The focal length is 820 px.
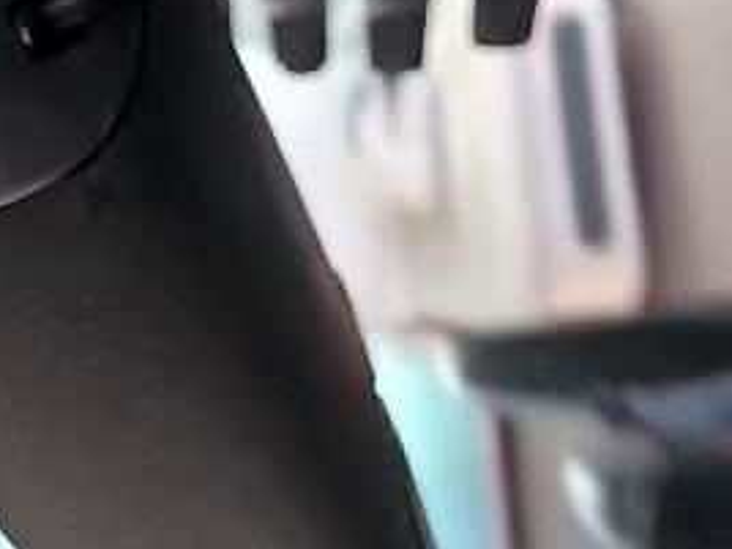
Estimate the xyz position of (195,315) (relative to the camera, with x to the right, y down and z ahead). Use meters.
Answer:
(-0.014, 0.003, 0.068)

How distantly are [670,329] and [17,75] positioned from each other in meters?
0.386

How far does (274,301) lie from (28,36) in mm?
30

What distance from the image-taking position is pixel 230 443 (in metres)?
0.074

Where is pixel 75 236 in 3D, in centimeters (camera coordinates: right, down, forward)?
(-2.2, -0.3, 6.2)

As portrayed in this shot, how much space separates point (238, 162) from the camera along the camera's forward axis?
6.9cm

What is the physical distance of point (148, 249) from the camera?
0.212 ft

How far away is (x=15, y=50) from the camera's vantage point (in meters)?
0.054

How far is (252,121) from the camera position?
0.072 metres

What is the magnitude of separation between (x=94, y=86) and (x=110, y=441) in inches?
1.22

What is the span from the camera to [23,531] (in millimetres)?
75

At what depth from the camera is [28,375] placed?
6.6 cm

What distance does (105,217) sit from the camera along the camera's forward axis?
62 mm

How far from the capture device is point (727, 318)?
0.379m

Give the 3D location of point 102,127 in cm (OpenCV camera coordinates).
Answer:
(-2.0, -1.1, 5.9)
